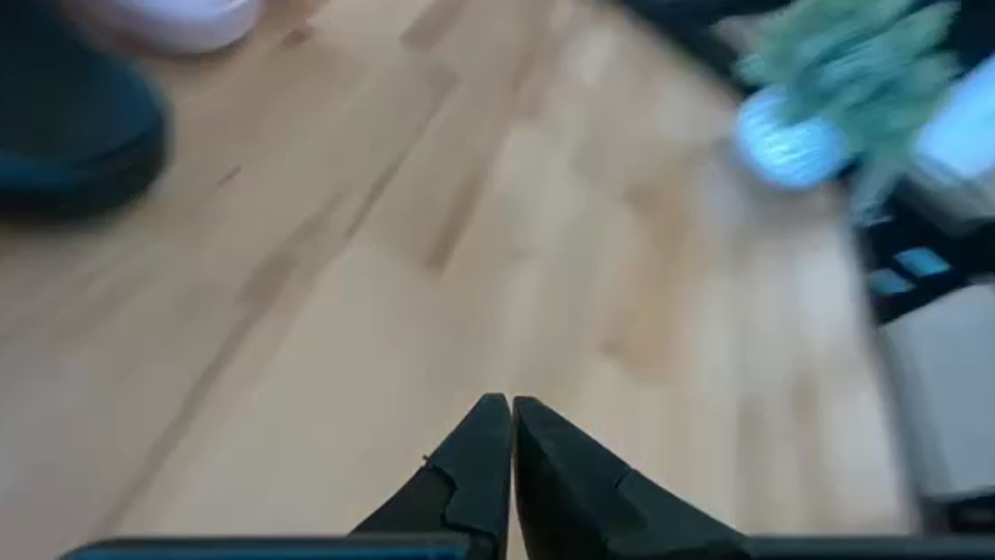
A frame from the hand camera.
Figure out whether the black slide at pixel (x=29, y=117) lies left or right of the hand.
left
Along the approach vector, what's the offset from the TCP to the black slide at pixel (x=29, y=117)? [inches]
~3.9 in
